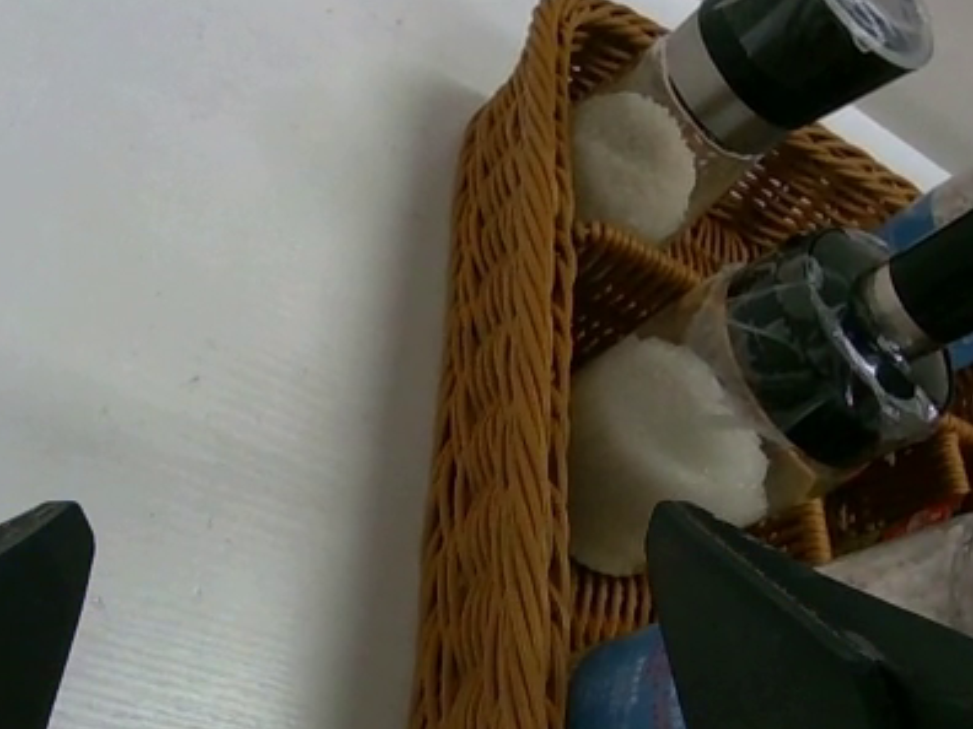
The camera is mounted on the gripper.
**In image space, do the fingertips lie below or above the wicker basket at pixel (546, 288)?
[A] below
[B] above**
A

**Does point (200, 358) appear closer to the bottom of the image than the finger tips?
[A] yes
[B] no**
B

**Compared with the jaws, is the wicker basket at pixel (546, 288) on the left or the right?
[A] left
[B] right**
B

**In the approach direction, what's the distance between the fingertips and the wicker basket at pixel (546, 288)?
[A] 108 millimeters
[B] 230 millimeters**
A

